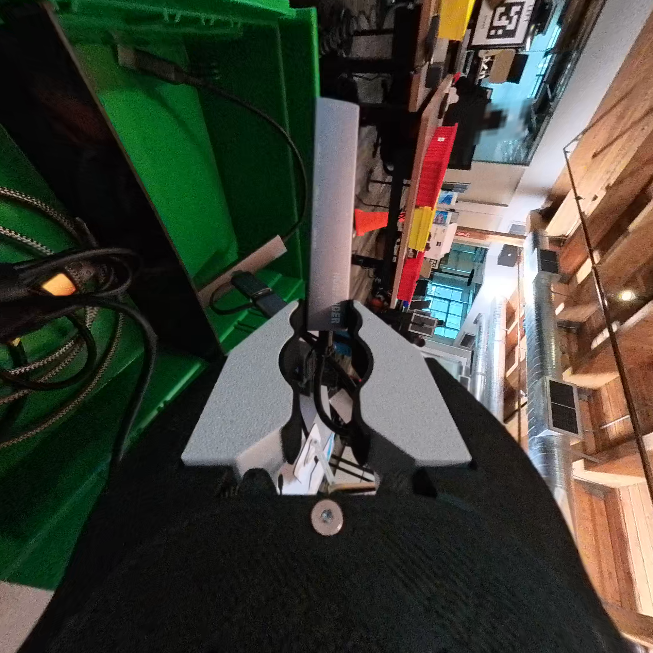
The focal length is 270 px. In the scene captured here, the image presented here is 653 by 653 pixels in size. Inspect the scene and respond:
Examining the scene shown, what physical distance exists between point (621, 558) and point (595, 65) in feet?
23.31

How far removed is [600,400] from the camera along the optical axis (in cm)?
358.3

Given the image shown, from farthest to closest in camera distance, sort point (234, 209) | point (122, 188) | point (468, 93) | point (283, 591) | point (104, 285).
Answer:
point (468, 93), point (234, 209), point (104, 285), point (122, 188), point (283, 591)

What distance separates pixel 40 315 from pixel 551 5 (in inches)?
173.22

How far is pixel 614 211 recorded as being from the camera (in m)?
4.16

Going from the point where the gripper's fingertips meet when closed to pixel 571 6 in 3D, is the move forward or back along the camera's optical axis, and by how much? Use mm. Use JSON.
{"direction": "forward", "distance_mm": 4100}

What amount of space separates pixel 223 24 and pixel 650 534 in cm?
437.1

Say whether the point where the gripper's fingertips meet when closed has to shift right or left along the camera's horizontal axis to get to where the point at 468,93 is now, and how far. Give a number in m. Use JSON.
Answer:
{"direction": "right", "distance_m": 1.027}

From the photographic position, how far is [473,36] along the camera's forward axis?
1.60 m

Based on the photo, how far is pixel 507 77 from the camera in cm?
359.4

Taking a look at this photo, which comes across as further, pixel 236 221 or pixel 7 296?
pixel 236 221

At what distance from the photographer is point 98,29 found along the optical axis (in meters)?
0.13

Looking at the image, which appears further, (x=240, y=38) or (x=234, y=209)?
(x=234, y=209)

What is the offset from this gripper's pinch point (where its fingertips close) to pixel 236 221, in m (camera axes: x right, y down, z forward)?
(-0.095, -0.096, 0.137)

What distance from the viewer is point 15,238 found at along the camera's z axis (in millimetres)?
135

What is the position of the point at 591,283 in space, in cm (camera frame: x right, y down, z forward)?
(378.3, -61.8, 390.5)

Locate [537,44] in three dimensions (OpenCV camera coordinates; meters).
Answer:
(3.556, -4.754, 4.616)

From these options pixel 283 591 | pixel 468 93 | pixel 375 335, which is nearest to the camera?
pixel 283 591

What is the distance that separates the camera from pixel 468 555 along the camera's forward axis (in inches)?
1.78

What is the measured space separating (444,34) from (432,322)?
2.67m

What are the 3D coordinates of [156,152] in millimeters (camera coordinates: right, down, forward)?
(-124, -127, 201)

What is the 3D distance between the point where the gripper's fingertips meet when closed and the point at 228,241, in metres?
0.19

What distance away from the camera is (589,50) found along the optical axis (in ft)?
14.77

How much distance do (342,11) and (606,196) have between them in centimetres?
474.8

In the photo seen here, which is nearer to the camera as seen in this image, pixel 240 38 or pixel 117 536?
pixel 117 536

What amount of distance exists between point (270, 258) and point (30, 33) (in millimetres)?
179

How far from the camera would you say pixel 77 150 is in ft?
0.40
